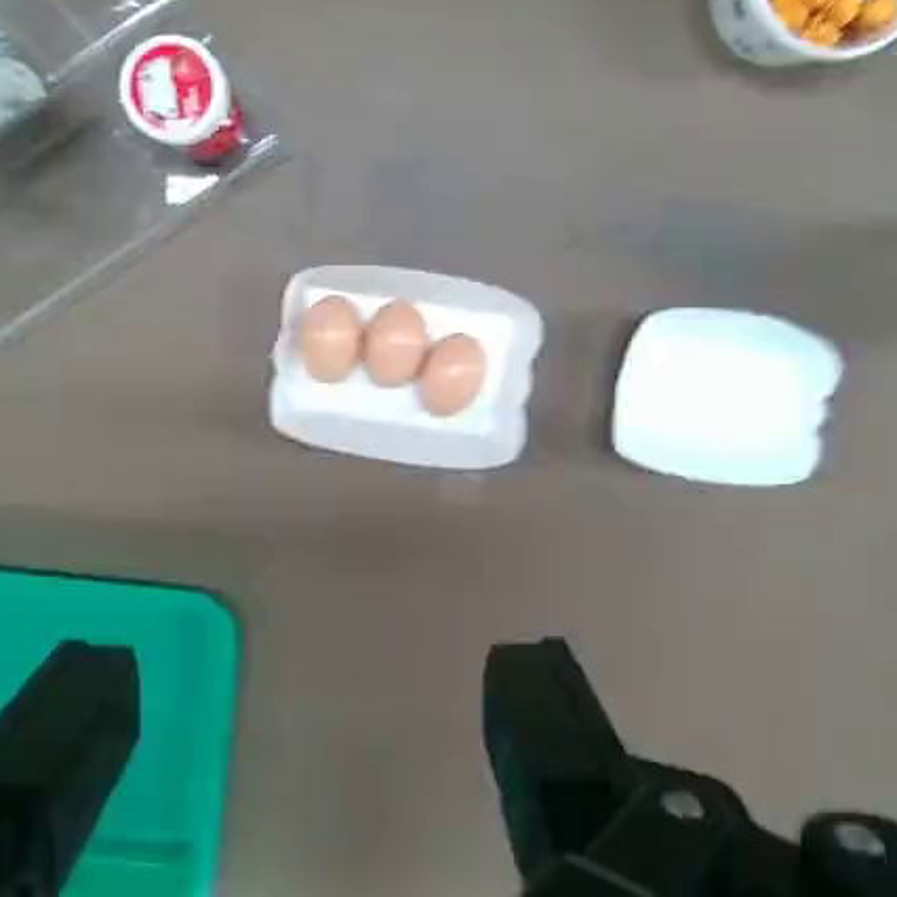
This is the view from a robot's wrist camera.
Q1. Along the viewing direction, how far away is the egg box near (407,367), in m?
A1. That's 0.543 meters.

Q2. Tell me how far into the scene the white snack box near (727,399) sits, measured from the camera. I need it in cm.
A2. Around 55.9 centimeters.

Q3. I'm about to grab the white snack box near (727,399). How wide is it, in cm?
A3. About 15.1 centimeters, judging by the image.

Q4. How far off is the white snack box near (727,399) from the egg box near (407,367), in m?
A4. Straight line: 0.223 meters.

